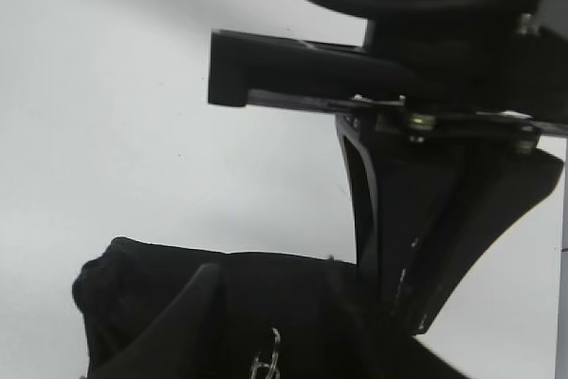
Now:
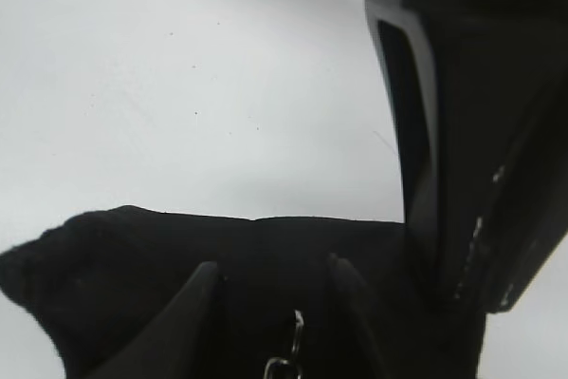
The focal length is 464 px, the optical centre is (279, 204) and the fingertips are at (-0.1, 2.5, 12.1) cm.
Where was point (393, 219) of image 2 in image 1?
[348, 261]
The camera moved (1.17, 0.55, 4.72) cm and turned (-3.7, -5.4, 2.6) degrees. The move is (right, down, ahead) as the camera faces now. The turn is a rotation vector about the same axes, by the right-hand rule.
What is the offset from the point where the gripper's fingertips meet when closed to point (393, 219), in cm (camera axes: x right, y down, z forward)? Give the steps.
Match in image 1: (348, 261)
Lens distortion: small
With the camera's turn undone = (348, 261) rotated by (3.7, 5.4, -2.6) degrees = (395, 227)
Shift in y = 227 - 219 = 8 px, too small to triangulate
Depth by eye ≈ 35.2 cm
Right of the camera = (x - centre x) × depth / focal length = (393 - 279) × 35.2 / 464 = 8.6 cm
Down from the camera = (y - centre y) × depth / focal length = (219 - 204) × 35.2 / 464 = 1.1 cm
Offset = (right, down, depth) - fingertips = (8.6, 1.1, 35.2) - (-0.1, 2.5, 12.1) = (8.7, -1.4, 23.1) cm
If I closed now, would that point be between the fingertips? no
